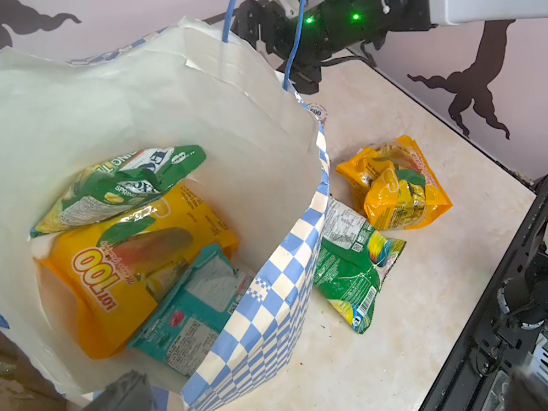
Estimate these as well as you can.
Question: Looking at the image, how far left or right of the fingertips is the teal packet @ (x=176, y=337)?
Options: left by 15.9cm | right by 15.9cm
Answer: left by 15.9cm

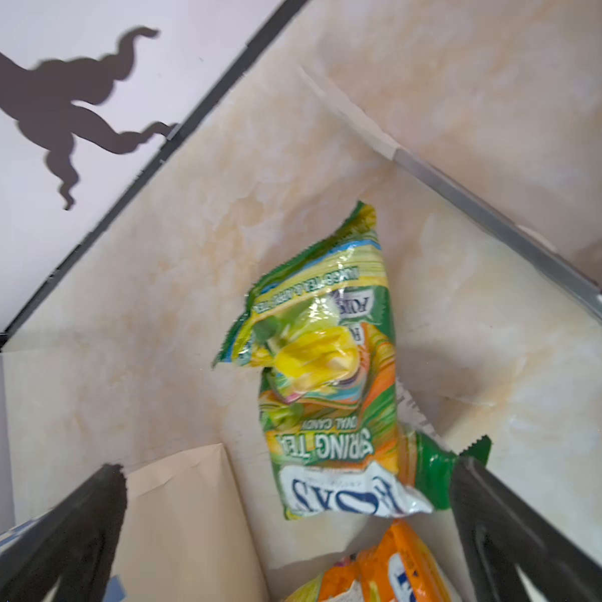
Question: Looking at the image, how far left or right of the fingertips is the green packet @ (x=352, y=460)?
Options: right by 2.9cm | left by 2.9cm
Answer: right by 2.9cm

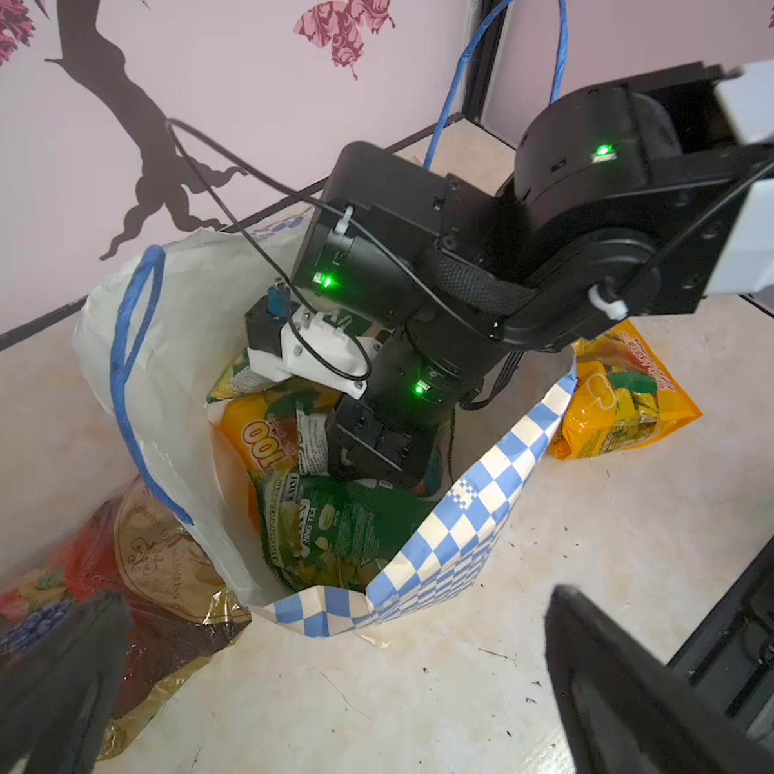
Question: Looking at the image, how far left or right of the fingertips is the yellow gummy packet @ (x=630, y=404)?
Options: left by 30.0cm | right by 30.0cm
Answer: right by 30.0cm

